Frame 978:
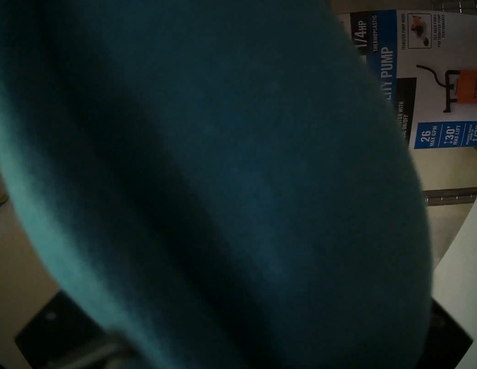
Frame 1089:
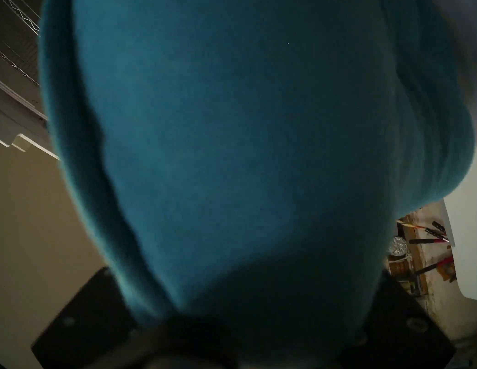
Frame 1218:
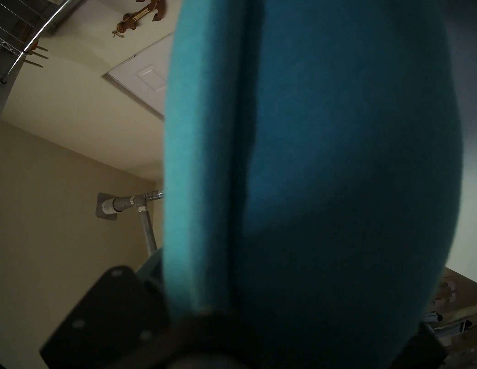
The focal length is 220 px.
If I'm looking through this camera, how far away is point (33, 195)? Point (33, 195) is at a depth of 69.0 inches.
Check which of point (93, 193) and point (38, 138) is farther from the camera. Of the two, point (93, 193) and point (38, 138), the farther is point (93, 193).
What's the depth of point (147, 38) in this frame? From the lens, point (147, 38) is about 44.4 inches away.
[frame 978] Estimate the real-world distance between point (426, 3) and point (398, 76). From point (426, 3) to point (398, 76) it is 4.1 inches.
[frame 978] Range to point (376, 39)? The range from the camera to point (376, 39) is 9.4 inches.
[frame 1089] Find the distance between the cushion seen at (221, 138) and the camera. The camera sees the cushion seen at (221, 138) at a depth of 1.9 inches.
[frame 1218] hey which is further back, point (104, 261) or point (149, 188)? Measured from the camera, the farther of point (104, 261) and point (149, 188) is point (149, 188).
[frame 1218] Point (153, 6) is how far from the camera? Point (153, 6) lies at roughly 36.9 inches from the camera.
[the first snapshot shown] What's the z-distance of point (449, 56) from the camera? The estimated depth of point (449, 56) from the camera is 8.6 inches.
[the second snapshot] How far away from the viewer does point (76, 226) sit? The distance between the camera and point (76, 226) comes out to 73.8 inches.
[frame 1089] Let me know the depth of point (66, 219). Point (66, 219) has a depth from the camera of 70.4 inches.
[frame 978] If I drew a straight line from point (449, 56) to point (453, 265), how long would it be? Between point (449, 56) and point (453, 265), the distance is 10.9 inches.
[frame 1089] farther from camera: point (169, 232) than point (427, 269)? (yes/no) no
